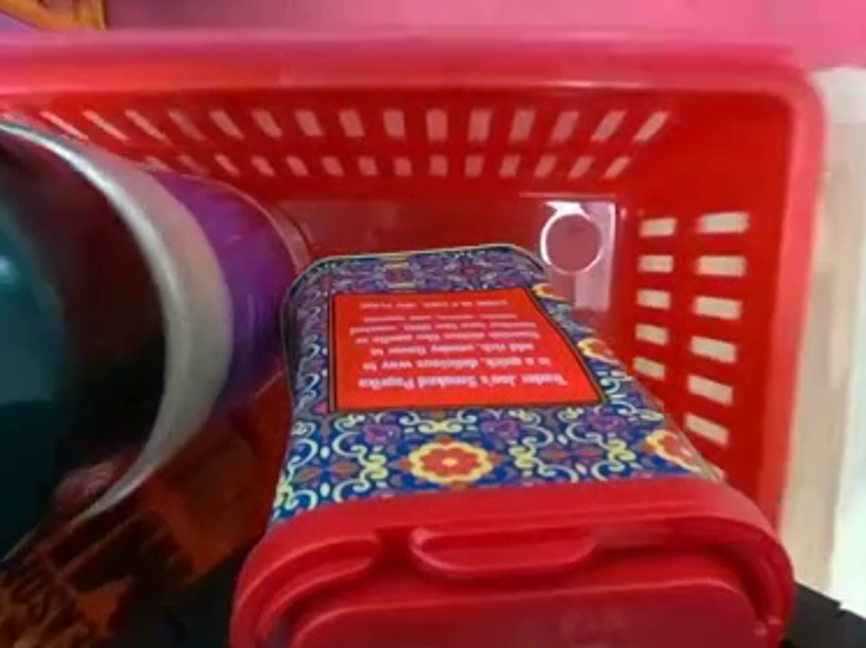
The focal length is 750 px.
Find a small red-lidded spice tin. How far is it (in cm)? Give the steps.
Pixel: (514, 602)
Opposite edges: (268, 534), (774, 534)
Apparent span = 774 - 268 = 506 px
True span ≈ 4.2 cm
Distance from the camera = focal length · true span / apparent span = 750 · 4.2 / 506 = 6.2 cm
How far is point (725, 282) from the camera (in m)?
0.122
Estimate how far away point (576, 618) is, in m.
0.060
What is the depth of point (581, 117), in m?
0.112
